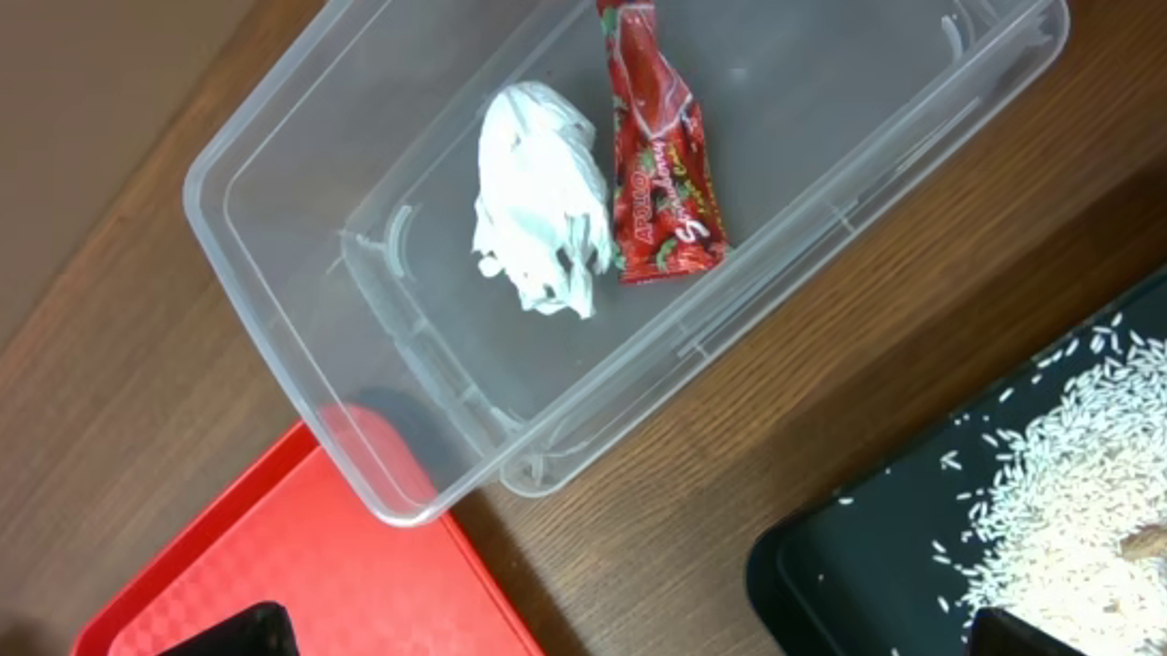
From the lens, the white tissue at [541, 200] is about 32.0cm away.
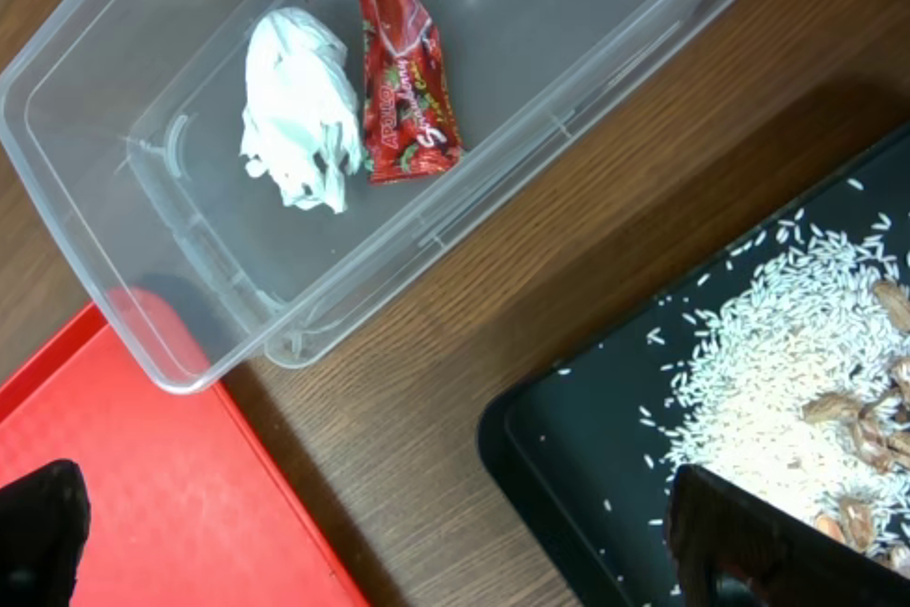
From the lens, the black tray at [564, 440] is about 30.5cm away.
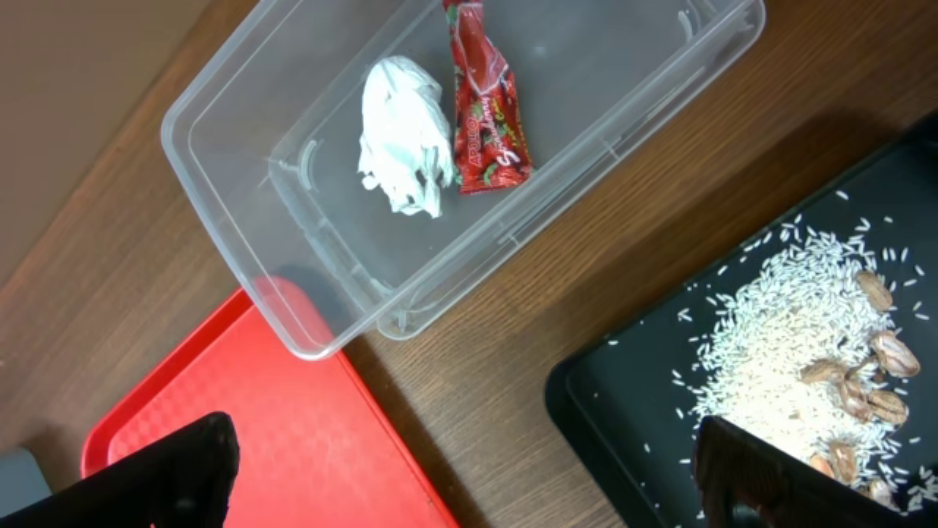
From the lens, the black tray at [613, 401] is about 30.6cm away.
